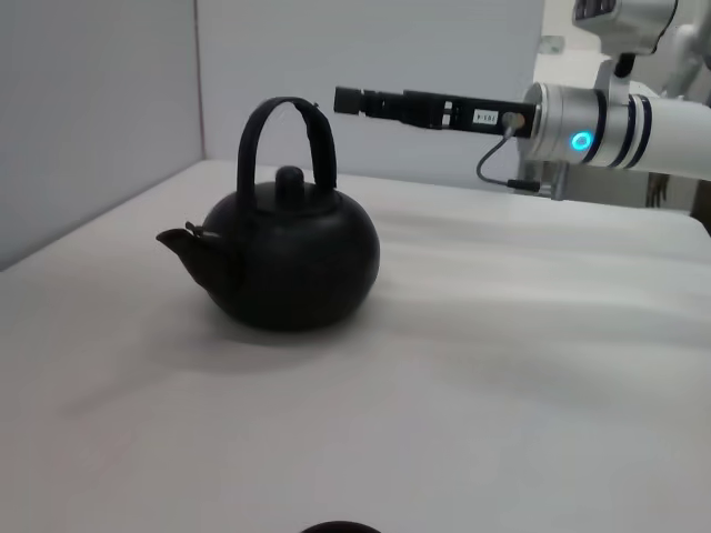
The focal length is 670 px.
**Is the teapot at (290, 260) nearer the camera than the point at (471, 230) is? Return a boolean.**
true

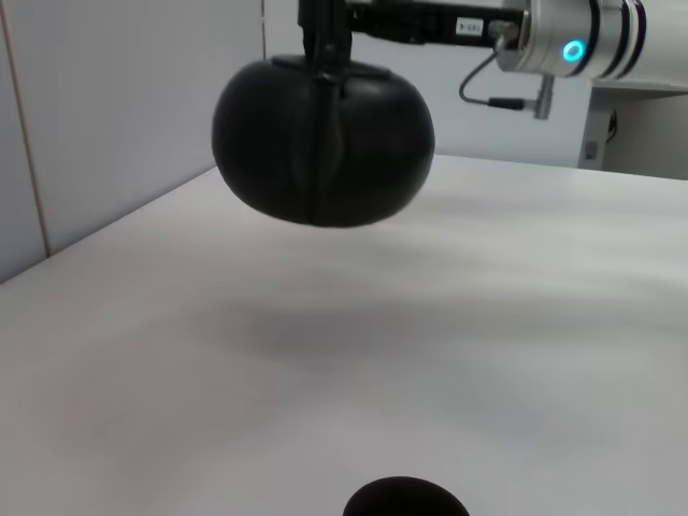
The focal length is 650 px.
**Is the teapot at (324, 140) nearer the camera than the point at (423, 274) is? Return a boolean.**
true

